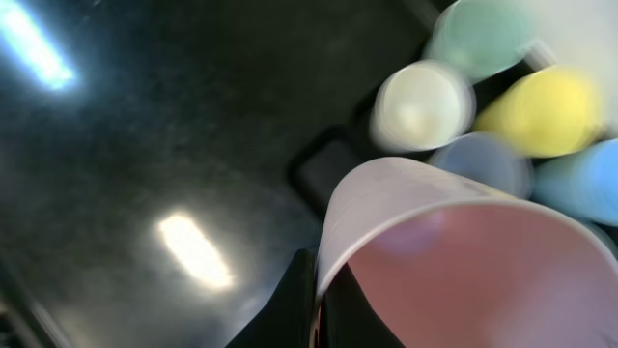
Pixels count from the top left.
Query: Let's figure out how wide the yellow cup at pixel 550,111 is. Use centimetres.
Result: roughly 7.9 centimetres
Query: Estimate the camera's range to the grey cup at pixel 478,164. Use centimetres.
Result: roughly 25.8 centimetres
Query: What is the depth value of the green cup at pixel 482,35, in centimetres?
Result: roughly 27.3 centimetres
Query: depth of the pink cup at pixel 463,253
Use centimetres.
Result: roughly 12.1 centimetres
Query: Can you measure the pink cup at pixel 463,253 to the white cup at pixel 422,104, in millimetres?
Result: roughly 187 millimetres
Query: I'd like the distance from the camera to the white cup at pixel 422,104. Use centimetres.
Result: roughly 27.8 centimetres
